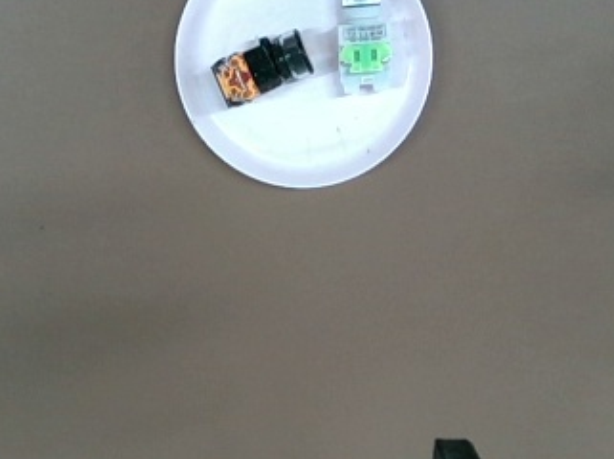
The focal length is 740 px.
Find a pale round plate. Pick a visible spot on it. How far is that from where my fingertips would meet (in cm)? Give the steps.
Where the fingertips would meet: at (219, 458), depth ≈ 16.4 cm
Pale round plate: at (305, 136), depth ≈ 55.9 cm
Forward = object depth − fingertip depth = 55.9 − 16.4 = 39.5 cm
Right of the fingertips ≈ 4.0 cm
Down from the fingertips ≈ -9.4 cm
Distance = √(forward² + right² + down²) = √(39.5² + 4.0² + (-9.4)²) = 40.8 cm
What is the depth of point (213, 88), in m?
0.550
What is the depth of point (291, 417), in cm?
60.8
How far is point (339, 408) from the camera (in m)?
0.605
